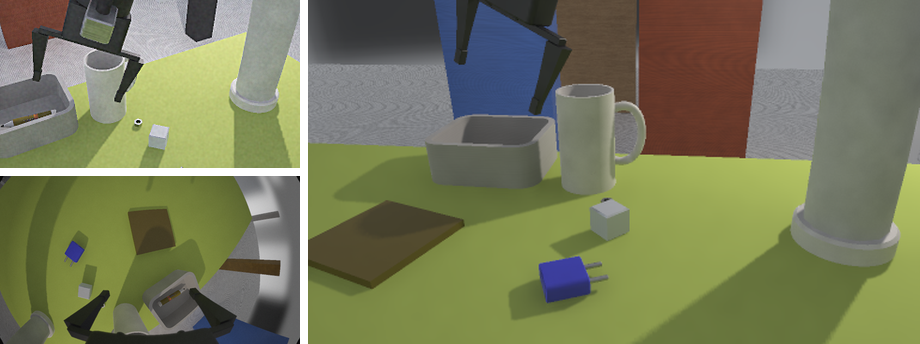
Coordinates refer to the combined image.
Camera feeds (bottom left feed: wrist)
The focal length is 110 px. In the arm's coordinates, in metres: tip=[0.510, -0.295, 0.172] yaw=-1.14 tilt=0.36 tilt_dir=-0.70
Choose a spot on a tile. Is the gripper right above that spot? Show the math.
Tile: pixel (151, 230)
Going straight down, the gripper lands at: (130, 275)
Error right in the image ≈ 0.052 m
Error up in the image ≈ 0.107 m
Image right, in the arm's axes = (cos(yaw), sin(yaw)) = (cos(-1.14), sin(-1.14)) = (0.418, -0.909)
Image up, in the arm's axes = (-sin(yaw), cos(yaw)) = (0.909, 0.418)
Move = error right × image right + error up × image up = 0.052 × (0.418, -0.909) + 0.107 × (0.909, 0.418) = (0.119, -0.003) m
Target = tip + move = (0.510, -0.295) + (0.119, -0.003) = (0.629, -0.298) m
Distance to move = √(0.119² + (-0.003)²) = 0.119 m
Lined up (within 0.02 m)? 0.119 ≥ 0.02, so no
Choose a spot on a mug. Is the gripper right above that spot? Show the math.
Mug: pixel (128, 320)
Going straight down, the gripper lands at: (130, 275)
Error right in the image ≈ -0.024 m
Error up in the image ≈ -0.073 m
Image right, in the arm's axes = (cos(yaw), sin(yaw)) = (cos(-1.14), sin(-1.14)) = (0.418, -0.909)
Image up, in the arm's axes = (-sin(yaw), cos(yaw)) = (0.909, 0.418)
Move = error right × image right + error up × image up = -0.024 × (0.418, -0.909) + (-0.073) × (0.909, 0.418) = (-0.076, -0.009) m
Target = tip + move = (0.510, -0.295) + (-0.076, -0.009) = (0.434, -0.304) m
Distance to move = √((-0.076)² + (-0.009)²) = 0.077 m
Lined up (within 0.02 m)? 0.077 ≥ 0.02, so no
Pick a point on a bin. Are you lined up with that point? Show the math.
Bin: pixel (176, 305)
Going straight down, the gripper lands at: (130, 275)
Error right in the image ≈ 0.132 m
Error up in the image ≈ -0.109 m
Image right, in the arm's axes = (cos(yaw), sin(yaw)) = (cos(-1.14), sin(-1.14)) = (0.418, -0.909)
Image up, in the arm's axes = (-sin(yaw), cos(yaw)) = (0.909, 0.418)
Move = error right × image right + error up × image up = 0.132 × (0.418, -0.909) + (-0.109) × (0.909, 0.418) = (-0.044, -0.166) m
Target = tip + move = (0.510, -0.295) + (-0.044, -0.166) = (0.466, -0.461) m
Distance to move = √((-0.044)² + (-0.166)²) = 0.172 m
Lined up (within 0.02 m)? 0.172 ≥ 0.02, so no
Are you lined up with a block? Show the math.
Block: pixel (85, 291)
Going straight down, the gripper lands at: (130, 275)
Error right in the image ≈ -0.107 m
Error up in the image ≈ -0.025 m
Image right, in the arm's axes = (cos(yaw), sin(yaw)) = (cos(-1.14), sin(-1.14)) = (0.418, -0.909)
Image up, in the arm's axes = (-sin(yaw), cos(yaw)) = (0.909, 0.418)
Move = error right × image right + error up × image up = -0.107 × (0.418, -0.909) + (-0.025) × (0.909, 0.418) = (-0.067, 0.087) m
Target = tip + move = (0.510, -0.295) + (-0.067, 0.087) = (0.443, -0.208) m
Distance to move = √((-0.067)² + 0.087²) = 0.110 m
Lined up (within 0.02 m)? 0.110 ≥ 0.02, so no
